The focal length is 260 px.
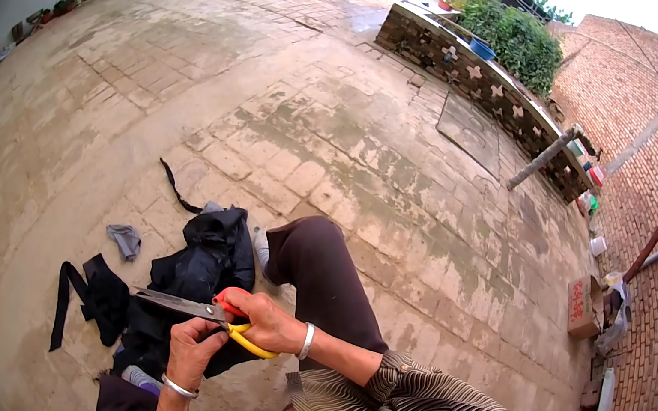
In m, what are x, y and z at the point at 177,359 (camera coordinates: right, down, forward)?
(-0.194, 0.194, 0.252)

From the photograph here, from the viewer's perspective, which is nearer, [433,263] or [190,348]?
[190,348]

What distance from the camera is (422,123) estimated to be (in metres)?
1.667

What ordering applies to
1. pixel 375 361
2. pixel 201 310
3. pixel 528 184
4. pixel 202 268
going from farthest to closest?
pixel 528 184
pixel 202 268
pixel 375 361
pixel 201 310

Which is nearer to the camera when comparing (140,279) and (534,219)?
(140,279)

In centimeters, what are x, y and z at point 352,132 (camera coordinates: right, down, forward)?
(12.5, -39.2, 137.6)

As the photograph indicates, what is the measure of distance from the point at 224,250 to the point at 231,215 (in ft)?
0.430

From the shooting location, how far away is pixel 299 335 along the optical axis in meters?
0.302

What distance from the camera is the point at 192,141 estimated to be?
1.048 m

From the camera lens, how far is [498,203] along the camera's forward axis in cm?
152.1

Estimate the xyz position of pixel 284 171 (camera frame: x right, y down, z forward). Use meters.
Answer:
(-0.192, -0.148, 1.115)

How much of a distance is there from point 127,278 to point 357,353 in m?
0.829

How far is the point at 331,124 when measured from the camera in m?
1.370

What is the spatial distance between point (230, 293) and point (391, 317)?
782mm

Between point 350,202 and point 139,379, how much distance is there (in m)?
1.052

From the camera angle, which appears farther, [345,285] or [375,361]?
[345,285]

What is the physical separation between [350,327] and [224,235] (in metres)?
0.541

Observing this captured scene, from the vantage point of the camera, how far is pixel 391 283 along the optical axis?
998mm

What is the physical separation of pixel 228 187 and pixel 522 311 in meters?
1.707

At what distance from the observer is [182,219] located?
85.6 cm

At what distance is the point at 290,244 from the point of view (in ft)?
1.605

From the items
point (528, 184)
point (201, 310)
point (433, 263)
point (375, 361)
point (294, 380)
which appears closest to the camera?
point (201, 310)

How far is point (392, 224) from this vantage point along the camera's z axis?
1159 millimetres
